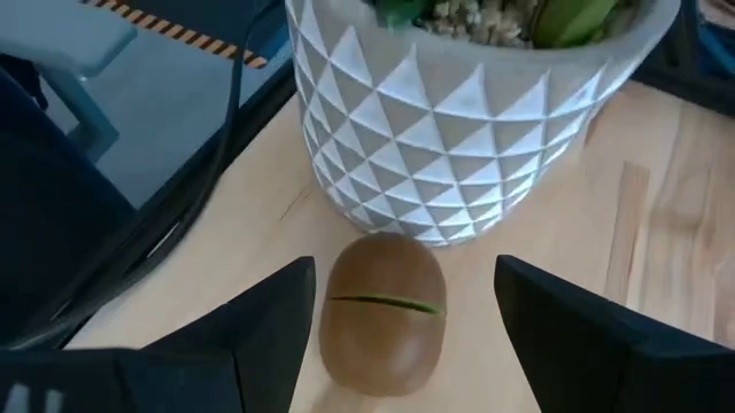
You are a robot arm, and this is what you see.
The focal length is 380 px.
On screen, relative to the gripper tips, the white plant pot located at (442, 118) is higher.
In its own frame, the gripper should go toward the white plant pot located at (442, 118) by 1 centimeter to the right and 4 centimeters up.
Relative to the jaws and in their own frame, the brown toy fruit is 1 centimeter to the left, 3 centimeters down and 2 centimeters forward.
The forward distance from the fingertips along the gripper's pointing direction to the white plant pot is 2 centimeters.
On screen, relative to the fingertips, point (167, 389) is lower.
